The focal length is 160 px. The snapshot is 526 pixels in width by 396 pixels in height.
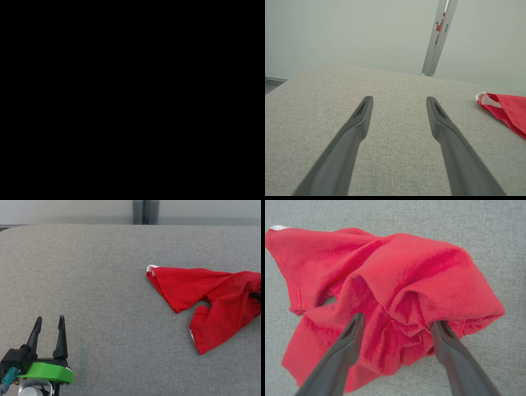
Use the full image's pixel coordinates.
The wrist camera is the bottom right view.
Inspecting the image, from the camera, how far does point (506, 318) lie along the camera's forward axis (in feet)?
0.518

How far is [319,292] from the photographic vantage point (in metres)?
0.192

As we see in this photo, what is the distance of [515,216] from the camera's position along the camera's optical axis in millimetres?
175

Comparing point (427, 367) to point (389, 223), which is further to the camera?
point (389, 223)

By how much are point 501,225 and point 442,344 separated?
16.5cm

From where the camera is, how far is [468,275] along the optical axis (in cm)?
9.8

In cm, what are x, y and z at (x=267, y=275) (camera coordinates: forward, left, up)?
(27.0, 22.0, 3.8)

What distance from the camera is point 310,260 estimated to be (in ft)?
0.686

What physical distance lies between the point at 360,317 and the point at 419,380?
0.373ft

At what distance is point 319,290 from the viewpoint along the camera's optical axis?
190mm

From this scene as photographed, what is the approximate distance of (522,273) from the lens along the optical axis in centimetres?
16.1

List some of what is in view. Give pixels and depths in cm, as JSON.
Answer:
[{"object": "garment", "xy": [391, 277], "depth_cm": 9.9}]

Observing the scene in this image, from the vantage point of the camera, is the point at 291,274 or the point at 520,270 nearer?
the point at 520,270

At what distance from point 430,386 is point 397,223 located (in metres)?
0.197

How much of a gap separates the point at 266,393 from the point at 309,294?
19.0 cm

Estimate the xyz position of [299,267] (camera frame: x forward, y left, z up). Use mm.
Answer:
(218, 130, 42)

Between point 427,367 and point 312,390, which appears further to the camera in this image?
point 427,367

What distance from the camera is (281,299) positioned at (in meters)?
0.250
